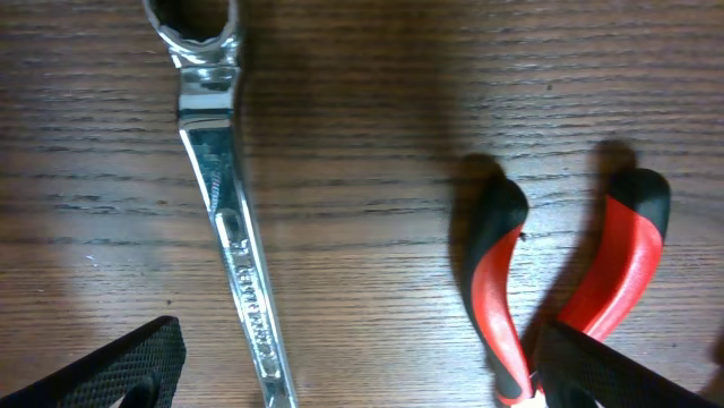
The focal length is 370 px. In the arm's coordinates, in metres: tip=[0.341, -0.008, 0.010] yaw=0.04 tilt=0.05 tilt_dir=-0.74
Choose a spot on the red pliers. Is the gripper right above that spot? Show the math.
Red pliers: at (609, 292)
Where the gripper would land: (356, 286)
Gap right in the picture ≈ 0.071 m
Gap up in the picture ≈ 0.005 m
Picture right, in the arm's axes = (cos(yaw), sin(yaw)) = (cos(0.04), sin(0.04)) = (0.999, 0.040)
Picture up, in the arm's axes = (-sin(yaw), cos(yaw)) = (-0.040, 0.999)
Move = gap right × picture right + gap up × picture up = 0.071 × (0.999, 0.040) + 0.005 × (-0.040, 0.999) = (0.071, 0.008) m
Target = tip + move = (0.341, -0.008) + (0.071, 0.008) = (0.412, 0.000) m
Distance to move = √(0.071² + 0.008²) = 0.071 m
Lined up (within 0.02 m)? 0.071 ≥ 0.02, so no
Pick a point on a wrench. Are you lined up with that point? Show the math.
Wrench: at (205, 56)
Where the gripper would land: (356, 286)
Gap right in the picture ≈ -0.030 m
Gap up in the picture ≈ 0.067 m
Picture right, in the arm's axes = (cos(yaw), sin(yaw)) = (cos(0.04), sin(0.04)) = (0.999, 0.040)
Picture up, in the arm's axes = (-sin(yaw), cos(yaw)) = (-0.040, 0.999)
Move = gap right × picture right + gap up × picture up = -0.030 × (0.999, 0.040) + 0.067 × (-0.040, 0.999) = (-0.033, 0.066) m
Target = tip + move = (0.341, -0.008) + (-0.033, 0.066) = (0.308, 0.058) m
Distance to move = √((-0.033)² + 0.066²) = 0.074 m
Lined up (within 0.02 m)? 0.074 ≥ 0.02, so no
